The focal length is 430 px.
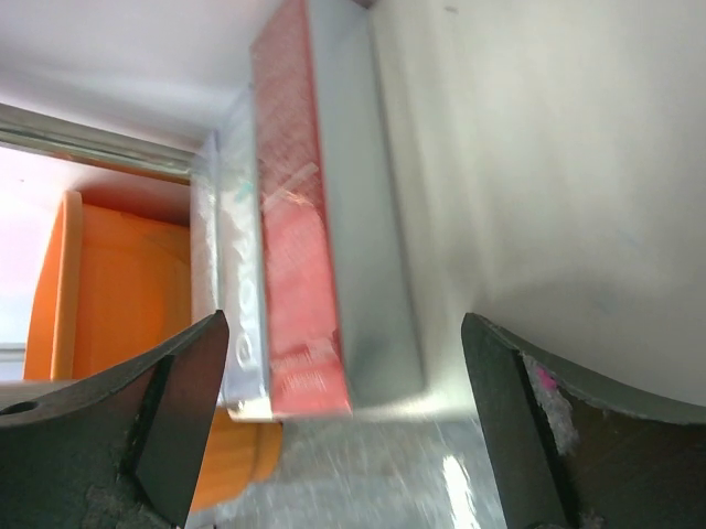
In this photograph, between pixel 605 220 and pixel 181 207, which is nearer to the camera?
pixel 605 220

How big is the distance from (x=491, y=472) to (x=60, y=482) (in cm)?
20.0

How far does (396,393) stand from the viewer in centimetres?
15.8

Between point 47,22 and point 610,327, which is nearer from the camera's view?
point 610,327

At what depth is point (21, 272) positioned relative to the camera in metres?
0.497

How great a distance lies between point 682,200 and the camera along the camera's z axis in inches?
4.31

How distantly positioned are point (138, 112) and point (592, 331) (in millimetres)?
287

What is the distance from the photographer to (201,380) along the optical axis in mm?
123

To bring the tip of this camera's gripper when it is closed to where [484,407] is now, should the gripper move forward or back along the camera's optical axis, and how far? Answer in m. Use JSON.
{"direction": "back", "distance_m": 0.020}

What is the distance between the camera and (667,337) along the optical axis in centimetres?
10.9

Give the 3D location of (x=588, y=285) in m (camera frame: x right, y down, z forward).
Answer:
(0.069, 0.006, 0.125)

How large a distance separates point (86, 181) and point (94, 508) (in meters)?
0.327

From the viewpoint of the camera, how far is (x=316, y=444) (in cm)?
32.8

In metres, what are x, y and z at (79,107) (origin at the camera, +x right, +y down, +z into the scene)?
(-0.171, -0.100, 0.269)

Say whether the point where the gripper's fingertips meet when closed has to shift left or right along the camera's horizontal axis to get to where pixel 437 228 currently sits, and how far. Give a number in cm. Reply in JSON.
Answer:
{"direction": "right", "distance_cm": 3.6}

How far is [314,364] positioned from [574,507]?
9.9 centimetres

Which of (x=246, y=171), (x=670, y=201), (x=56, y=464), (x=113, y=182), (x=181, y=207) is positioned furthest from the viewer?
(x=181, y=207)

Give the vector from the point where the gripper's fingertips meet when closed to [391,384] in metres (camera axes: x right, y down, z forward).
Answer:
(0.017, 0.023, 0.009)

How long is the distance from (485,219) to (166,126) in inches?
9.40

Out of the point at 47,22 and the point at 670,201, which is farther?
the point at 47,22

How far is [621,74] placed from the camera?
4.88 inches

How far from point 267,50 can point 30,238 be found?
1.164ft

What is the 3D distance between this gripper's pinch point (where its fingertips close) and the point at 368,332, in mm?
13

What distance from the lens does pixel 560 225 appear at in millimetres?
133

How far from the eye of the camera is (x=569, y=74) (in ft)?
0.446

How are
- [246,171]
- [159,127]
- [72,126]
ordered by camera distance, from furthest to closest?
[159,127]
[72,126]
[246,171]

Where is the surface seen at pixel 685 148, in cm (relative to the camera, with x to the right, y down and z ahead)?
(8.6, -3.0, 11.0)
